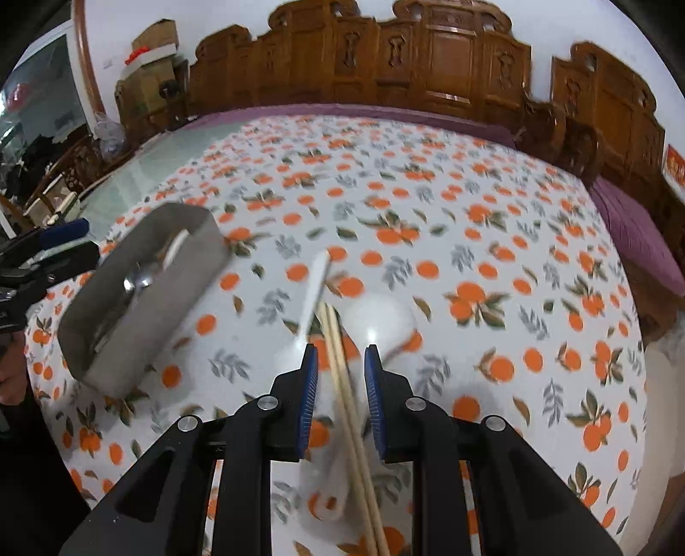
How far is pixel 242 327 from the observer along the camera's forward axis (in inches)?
8.15

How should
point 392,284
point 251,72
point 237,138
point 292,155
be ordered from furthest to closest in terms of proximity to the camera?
point 251,72
point 237,138
point 292,155
point 392,284

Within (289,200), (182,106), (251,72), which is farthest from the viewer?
(182,106)

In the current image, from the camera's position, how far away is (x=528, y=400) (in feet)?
0.48

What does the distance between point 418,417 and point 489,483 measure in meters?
0.03

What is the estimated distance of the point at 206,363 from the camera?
187 millimetres

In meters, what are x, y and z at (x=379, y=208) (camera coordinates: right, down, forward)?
(0.044, -0.093, 0.292)

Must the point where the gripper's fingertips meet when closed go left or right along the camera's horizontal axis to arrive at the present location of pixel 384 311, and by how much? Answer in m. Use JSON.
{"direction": "right", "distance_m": 0.031}

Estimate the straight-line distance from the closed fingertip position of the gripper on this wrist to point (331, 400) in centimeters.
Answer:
5.5

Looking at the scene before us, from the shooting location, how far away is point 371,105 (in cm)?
99.3

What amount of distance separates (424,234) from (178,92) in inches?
81.05

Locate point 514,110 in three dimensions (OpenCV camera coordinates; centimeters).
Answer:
(72.0, -73.9, 72.1)

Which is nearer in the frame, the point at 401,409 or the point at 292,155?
the point at 401,409

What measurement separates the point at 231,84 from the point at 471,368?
6.135ft

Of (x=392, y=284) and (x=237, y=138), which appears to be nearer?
(x=392, y=284)

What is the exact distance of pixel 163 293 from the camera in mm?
187

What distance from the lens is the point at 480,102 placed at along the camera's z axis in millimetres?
777

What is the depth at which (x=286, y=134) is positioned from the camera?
48.7 cm

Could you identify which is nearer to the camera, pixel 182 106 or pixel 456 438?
pixel 456 438

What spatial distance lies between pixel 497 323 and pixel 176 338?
28.1cm

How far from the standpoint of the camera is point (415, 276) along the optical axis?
0.746 ft

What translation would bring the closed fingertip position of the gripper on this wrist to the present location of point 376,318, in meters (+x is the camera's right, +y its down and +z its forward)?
(0.024, -0.015, 0.056)

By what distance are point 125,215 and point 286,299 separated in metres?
0.42

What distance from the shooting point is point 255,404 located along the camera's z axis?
0.245 ft

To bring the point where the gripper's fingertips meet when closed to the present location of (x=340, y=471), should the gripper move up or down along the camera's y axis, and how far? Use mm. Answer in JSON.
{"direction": "down", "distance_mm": 78}

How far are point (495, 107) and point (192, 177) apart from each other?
1126 millimetres

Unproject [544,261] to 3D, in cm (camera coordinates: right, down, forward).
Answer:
(22.7, -3.0, 22.8)
